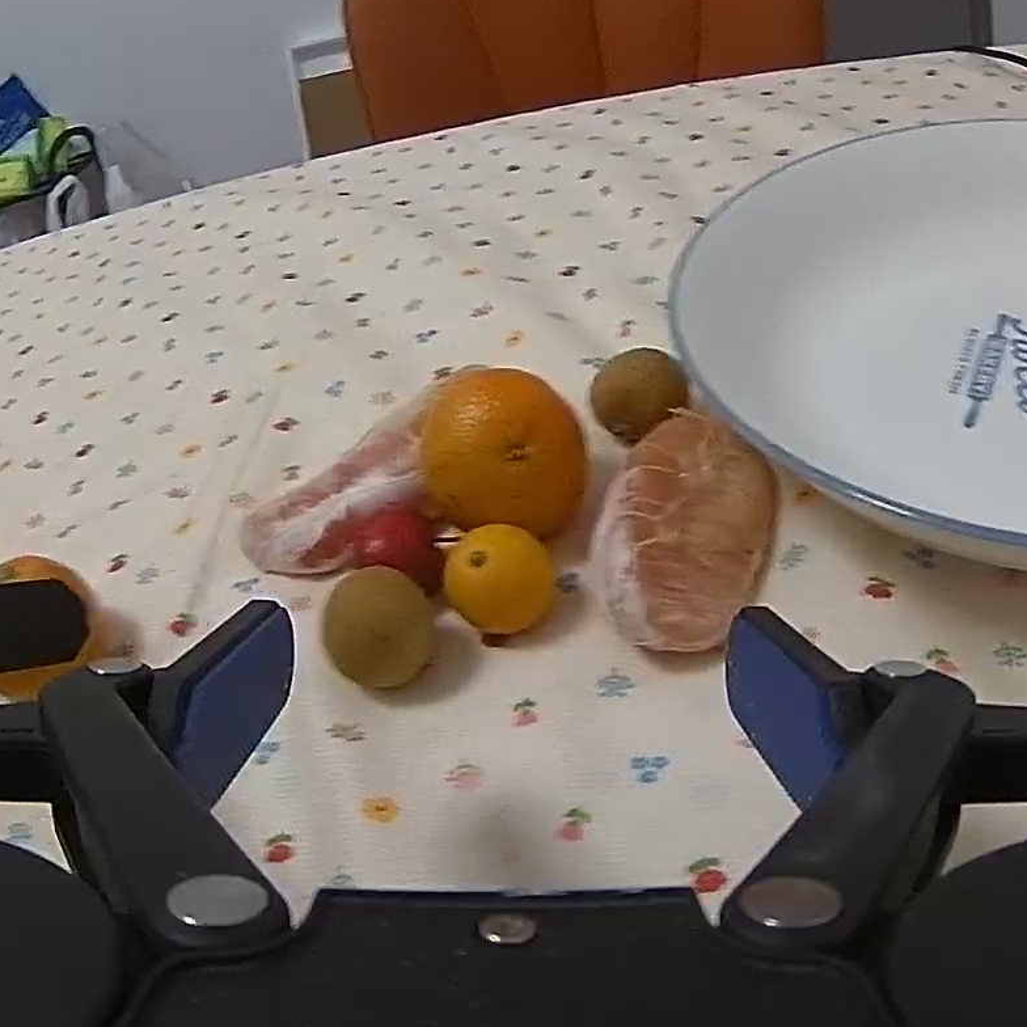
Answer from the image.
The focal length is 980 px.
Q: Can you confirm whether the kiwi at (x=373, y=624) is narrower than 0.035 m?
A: Yes.
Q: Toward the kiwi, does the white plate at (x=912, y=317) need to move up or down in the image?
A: down
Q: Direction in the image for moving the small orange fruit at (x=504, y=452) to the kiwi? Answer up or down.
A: down
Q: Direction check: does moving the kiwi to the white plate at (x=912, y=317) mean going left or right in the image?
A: right
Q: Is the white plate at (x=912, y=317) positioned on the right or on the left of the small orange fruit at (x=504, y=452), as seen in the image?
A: right
